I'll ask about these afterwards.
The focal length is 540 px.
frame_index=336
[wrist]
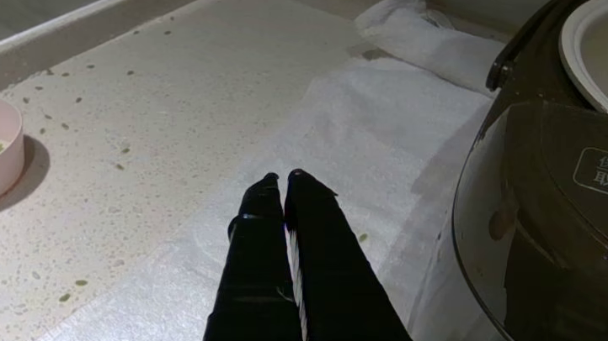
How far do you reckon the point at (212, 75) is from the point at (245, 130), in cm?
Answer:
Straight line: 10.8 cm.
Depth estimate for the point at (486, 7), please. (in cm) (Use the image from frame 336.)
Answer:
Looks like 62.9 cm.
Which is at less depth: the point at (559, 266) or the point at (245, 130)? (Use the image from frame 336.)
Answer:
Pretty sure it's the point at (559, 266).
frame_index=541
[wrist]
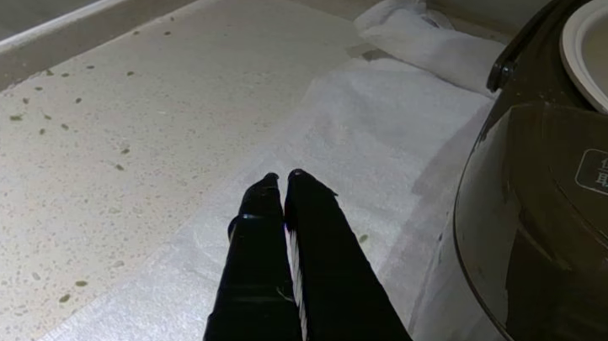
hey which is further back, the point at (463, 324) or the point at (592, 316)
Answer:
the point at (463, 324)
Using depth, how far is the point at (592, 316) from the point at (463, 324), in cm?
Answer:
About 5.2 cm.
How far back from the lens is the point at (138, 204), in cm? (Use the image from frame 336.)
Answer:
The depth is 43.8 cm.
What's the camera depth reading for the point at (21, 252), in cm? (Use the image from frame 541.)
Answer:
Approximately 39.1 cm.
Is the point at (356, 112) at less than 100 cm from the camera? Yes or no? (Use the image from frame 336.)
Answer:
yes
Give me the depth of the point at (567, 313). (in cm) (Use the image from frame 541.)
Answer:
Estimated at 15.7 cm.
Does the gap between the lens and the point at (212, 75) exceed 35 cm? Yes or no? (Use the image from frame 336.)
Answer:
yes
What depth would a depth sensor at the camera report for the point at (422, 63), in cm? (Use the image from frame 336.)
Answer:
Close to 58.0 cm.
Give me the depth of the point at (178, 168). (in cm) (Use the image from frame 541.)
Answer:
Estimated at 47.5 cm.
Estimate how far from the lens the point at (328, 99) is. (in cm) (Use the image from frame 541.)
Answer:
The camera is 55.2 cm from the point at (328, 99).
